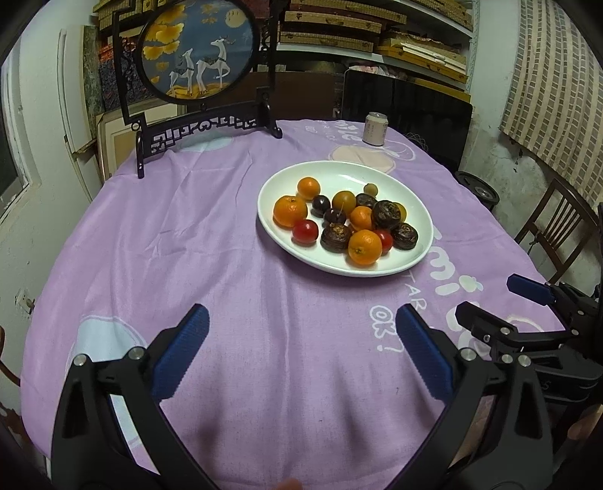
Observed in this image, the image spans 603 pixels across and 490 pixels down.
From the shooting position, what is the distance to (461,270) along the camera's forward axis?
28.0 centimetres

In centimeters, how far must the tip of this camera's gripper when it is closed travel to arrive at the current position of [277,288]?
12.2

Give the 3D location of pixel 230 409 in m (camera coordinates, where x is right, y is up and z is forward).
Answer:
(-0.060, -0.144, 0.151)

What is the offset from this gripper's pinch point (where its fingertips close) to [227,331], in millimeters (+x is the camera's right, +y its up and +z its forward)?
(-71, -55, 75)

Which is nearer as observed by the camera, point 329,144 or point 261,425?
point 261,425

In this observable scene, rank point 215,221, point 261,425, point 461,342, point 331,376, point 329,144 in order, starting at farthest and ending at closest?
point 329,144 → point 215,221 → point 461,342 → point 331,376 → point 261,425

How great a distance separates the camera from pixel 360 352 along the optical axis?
202 millimetres

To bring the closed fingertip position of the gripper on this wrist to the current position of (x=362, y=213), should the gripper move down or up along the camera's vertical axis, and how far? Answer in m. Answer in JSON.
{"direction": "up", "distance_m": 0.069}

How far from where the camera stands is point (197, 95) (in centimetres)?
44.3

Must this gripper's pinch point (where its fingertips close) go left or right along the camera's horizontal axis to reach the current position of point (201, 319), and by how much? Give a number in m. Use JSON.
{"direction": "left", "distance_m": 0.050}

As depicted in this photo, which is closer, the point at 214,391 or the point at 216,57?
the point at 214,391

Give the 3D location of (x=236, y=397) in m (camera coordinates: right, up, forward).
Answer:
(-0.056, -0.136, 0.160)

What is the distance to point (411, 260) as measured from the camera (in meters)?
0.265

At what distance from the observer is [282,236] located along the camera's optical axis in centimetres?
29.3

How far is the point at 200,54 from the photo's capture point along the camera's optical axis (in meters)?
0.370

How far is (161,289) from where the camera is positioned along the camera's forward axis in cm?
23.0

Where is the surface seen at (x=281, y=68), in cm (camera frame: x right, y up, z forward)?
(-10.8, 95.1, 103.0)

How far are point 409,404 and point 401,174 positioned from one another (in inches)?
17.56

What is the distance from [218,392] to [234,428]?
0.037m

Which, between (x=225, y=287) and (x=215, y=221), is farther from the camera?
(x=215, y=221)

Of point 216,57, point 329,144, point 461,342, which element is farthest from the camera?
point 329,144

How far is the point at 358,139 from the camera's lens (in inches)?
24.68

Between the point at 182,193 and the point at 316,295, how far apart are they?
11.35 inches

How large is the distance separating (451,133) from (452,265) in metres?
1.459

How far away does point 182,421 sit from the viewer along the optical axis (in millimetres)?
133

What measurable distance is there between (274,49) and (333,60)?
0.876 meters

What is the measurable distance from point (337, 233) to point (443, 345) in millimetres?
215
